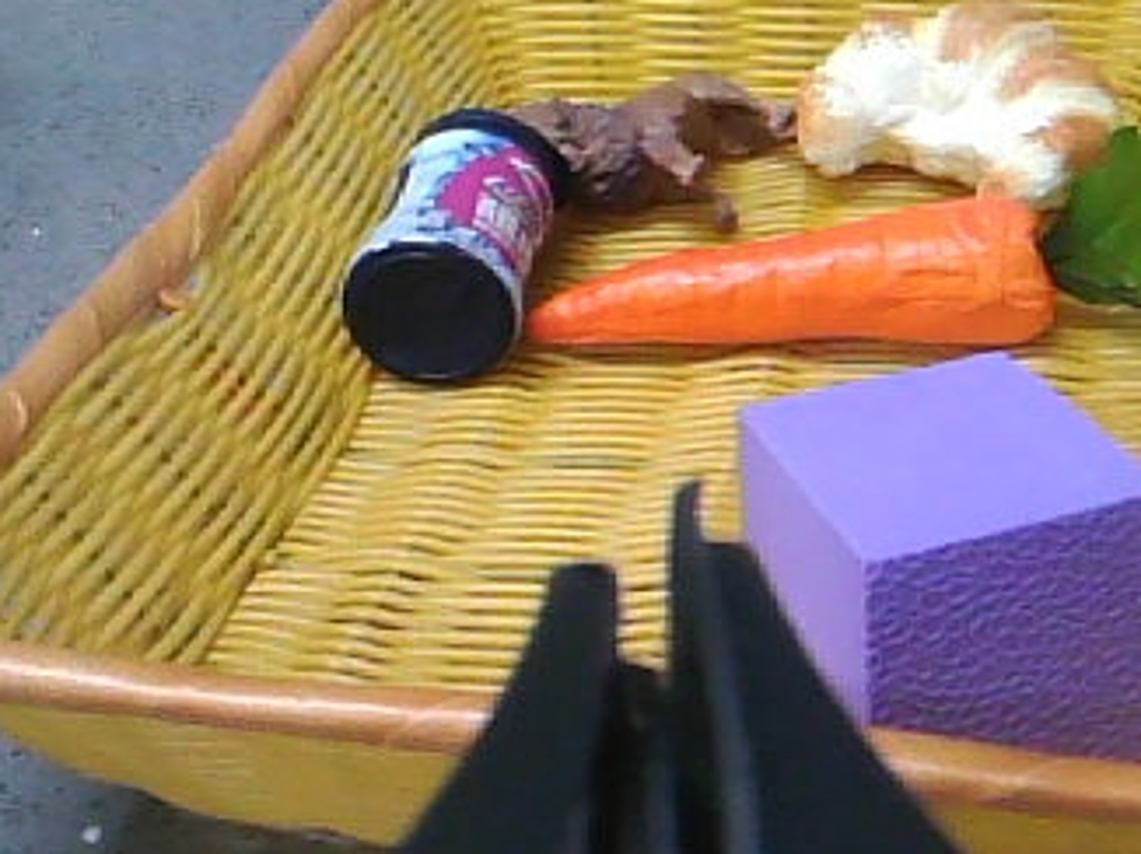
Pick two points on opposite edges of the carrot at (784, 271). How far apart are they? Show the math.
True size ≈ 11.4 cm
Edge pixels: (617, 271), (1044, 271)
Size in the image = 1044 - 617 = 427 px
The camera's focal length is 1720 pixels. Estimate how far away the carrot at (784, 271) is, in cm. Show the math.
Depth = focal length * true size / size in the image = 1720 * 11.4 / 427 = 45.9 cm
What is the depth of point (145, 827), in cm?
34.9
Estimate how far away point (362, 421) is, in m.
0.45
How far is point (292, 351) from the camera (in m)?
0.44
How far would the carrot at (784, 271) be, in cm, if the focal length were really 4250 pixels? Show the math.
Depth = focal length * true size / size in the image = 4250 * 11.4 / 427 = 113.5 cm
